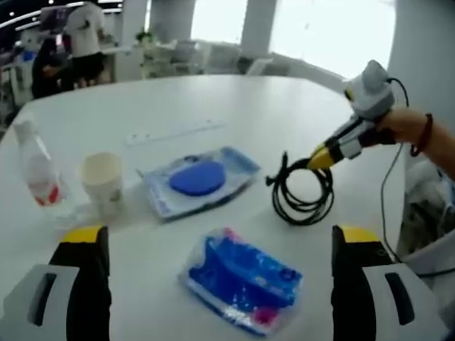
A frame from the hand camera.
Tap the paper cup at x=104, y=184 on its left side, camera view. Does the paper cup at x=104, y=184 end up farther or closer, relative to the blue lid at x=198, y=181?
closer
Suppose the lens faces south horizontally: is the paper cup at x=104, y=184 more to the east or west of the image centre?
east
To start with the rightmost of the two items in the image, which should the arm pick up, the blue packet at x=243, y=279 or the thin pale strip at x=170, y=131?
the blue packet
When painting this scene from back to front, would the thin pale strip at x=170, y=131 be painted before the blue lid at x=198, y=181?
yes
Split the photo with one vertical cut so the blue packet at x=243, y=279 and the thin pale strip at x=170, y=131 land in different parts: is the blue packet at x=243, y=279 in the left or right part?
right
